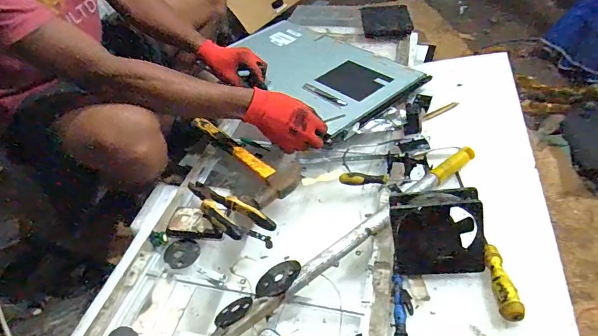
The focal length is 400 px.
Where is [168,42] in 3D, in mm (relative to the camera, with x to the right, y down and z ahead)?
(-382, -367, 1159)

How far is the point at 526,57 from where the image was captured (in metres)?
1.575

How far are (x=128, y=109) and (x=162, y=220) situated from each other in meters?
0.198

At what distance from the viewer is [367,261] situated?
608 millimetres

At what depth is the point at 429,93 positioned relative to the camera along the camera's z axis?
3.048 ft

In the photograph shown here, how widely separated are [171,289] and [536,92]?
1340 millimetres

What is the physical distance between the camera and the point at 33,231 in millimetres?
1107

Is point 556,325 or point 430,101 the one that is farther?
point 430,101

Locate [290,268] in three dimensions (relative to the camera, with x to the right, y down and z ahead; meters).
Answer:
(-0.011, 0.144, 0.564)

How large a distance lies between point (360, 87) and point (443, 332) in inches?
22.85

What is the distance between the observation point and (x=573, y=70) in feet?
4.766

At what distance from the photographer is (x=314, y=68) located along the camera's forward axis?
1.007 meters

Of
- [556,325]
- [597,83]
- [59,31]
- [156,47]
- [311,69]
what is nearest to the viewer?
[556,325]

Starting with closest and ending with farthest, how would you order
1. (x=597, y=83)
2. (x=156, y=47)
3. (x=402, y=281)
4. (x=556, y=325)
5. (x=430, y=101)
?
(x=556, y=325)
(x=402, y=281)
(x=430, y=101)
(x=156, y=47)
(x=597, y=83)

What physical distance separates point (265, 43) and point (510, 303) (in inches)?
35.76

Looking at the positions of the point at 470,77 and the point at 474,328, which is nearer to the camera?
the point at 474,328

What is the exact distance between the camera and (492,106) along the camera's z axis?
821 millimetres

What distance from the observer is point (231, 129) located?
89.8 centimetres

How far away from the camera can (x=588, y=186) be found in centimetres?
110.8

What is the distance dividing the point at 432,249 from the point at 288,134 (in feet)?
1.073

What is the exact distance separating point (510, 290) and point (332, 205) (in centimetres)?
31.8

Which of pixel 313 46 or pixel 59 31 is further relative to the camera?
pixel 313 46

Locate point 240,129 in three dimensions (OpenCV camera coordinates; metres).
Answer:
(-0.133, -0.086, 0.894)
